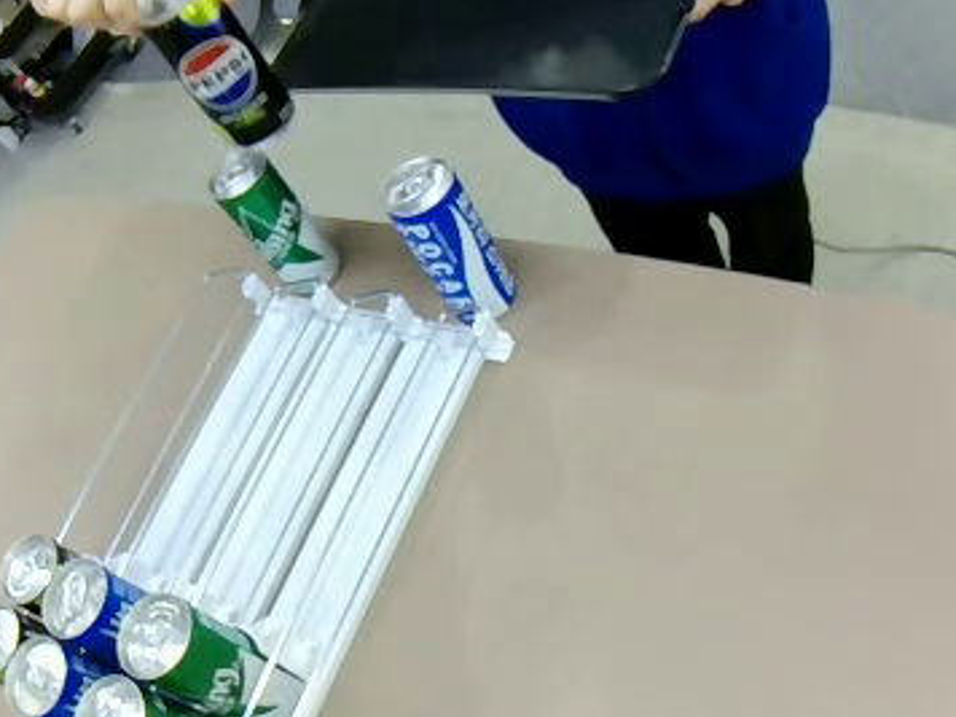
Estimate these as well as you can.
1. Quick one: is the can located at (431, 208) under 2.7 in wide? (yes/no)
yes
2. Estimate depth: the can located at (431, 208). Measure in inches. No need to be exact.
approximately 24 in
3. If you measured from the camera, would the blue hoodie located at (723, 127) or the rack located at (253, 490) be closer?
the rack
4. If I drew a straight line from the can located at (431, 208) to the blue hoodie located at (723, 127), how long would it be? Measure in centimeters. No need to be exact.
approximately 42 cm
